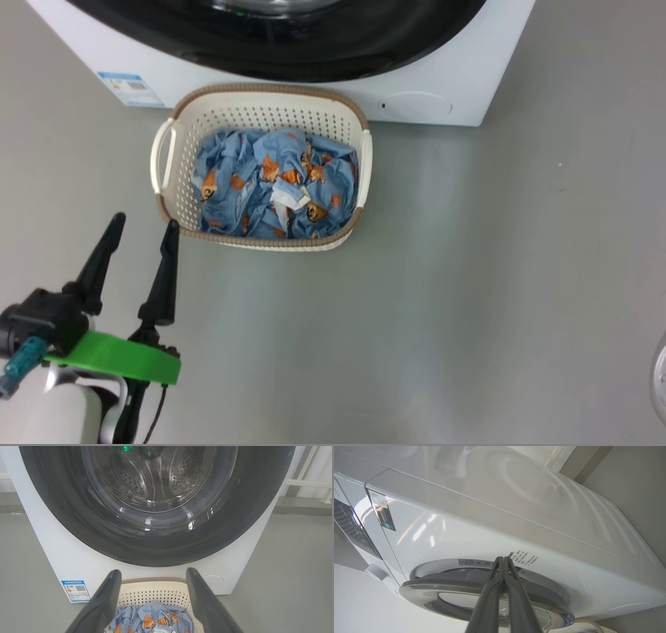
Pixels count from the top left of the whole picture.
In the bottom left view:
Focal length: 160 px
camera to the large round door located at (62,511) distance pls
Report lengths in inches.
About 12.6 inches.

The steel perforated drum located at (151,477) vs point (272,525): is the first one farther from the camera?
No

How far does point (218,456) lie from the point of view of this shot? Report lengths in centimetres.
Around 34.4 centimetres.

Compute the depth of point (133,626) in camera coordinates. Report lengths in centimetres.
46.4 centimetres or so.

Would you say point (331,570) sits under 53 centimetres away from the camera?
No

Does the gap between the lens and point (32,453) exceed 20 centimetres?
Yes

